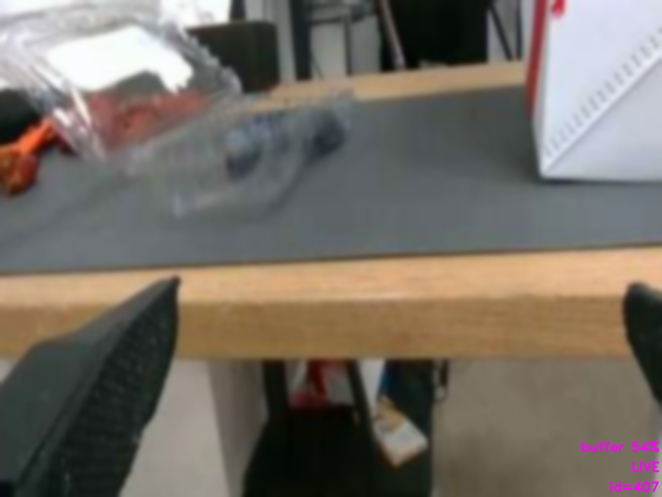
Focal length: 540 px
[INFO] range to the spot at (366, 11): 227 centimetres
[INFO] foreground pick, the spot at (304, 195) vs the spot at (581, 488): The spot at (304, 195)
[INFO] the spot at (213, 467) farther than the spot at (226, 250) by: 89 centimetres
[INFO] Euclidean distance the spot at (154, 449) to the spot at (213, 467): 13 centimetres
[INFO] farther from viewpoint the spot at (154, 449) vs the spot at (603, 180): The spot at (154, 449)
